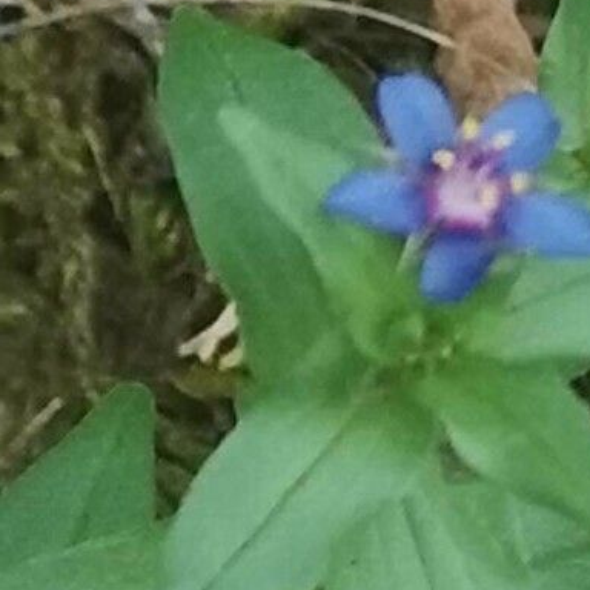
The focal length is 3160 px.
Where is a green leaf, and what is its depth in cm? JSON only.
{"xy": [231, 185], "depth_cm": 12.4}
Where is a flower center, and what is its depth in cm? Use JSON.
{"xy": [466, 189], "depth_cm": 11.3}
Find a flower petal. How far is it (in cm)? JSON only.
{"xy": [552, 226], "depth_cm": 11.2}
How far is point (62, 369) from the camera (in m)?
0.162
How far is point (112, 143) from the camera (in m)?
0.165
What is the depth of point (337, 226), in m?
0.117
